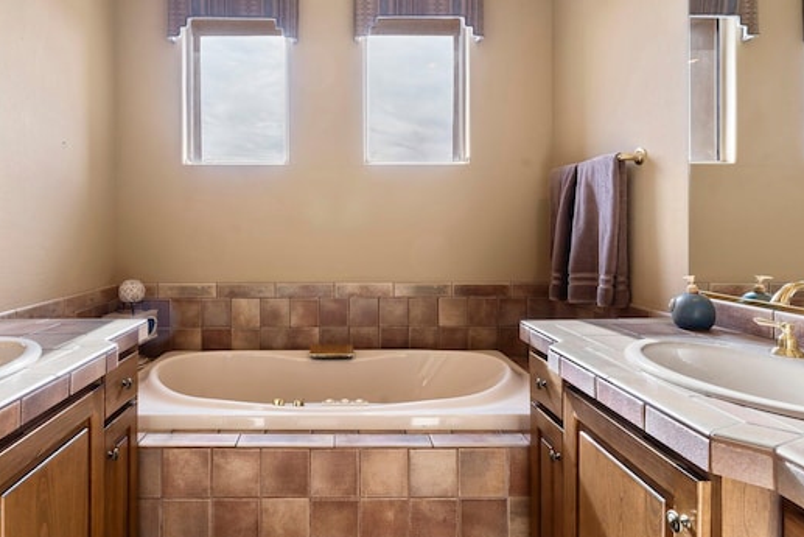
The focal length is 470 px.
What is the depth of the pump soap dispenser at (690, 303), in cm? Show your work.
Endpoints: (692, 275), (692, 331)
Actual span ≈ 16.4 cm
Span in the image = 331 - 275 = 56 px
Distance = focal length × actual span / span in the image = 470 × 16.4 / 56 = 137.6 cm
